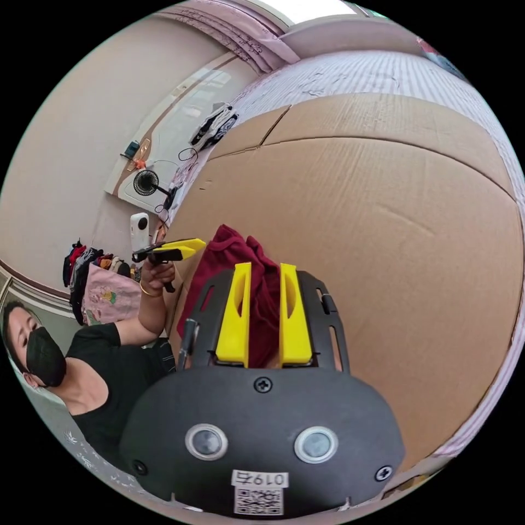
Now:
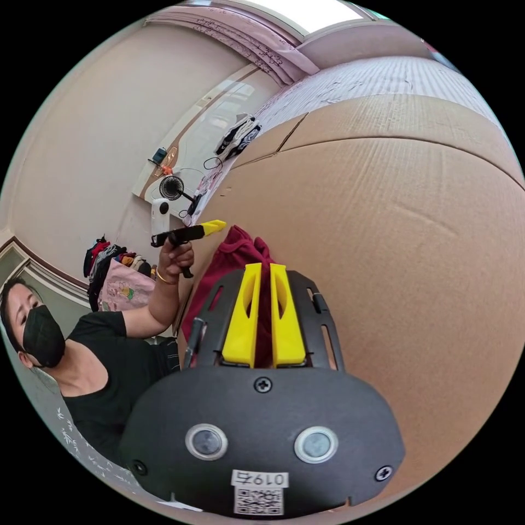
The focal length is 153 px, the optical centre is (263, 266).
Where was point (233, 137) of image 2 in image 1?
[209, 127]
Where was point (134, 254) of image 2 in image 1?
[112, 255]
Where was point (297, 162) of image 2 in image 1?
[283, 158]
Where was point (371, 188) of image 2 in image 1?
[358, 190]
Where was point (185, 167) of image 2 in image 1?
[158, 159]
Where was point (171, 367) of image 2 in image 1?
[168, 369]
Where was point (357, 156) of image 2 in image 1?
[344, 156]
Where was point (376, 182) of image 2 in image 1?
[363, 184]
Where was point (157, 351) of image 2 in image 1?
[151, 355]
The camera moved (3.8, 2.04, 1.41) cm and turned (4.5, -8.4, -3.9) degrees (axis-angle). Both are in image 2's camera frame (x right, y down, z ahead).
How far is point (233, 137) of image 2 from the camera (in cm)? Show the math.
In image 1: (209, 127)
Lens distortion: too large to triangulate
Estimated depth ≈ 101.1 cm
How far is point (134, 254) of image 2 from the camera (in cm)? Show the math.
In image 1: (112, 255)
Lens distortion: too large to triangulate
Estimated depth ≈ 160.1 cm
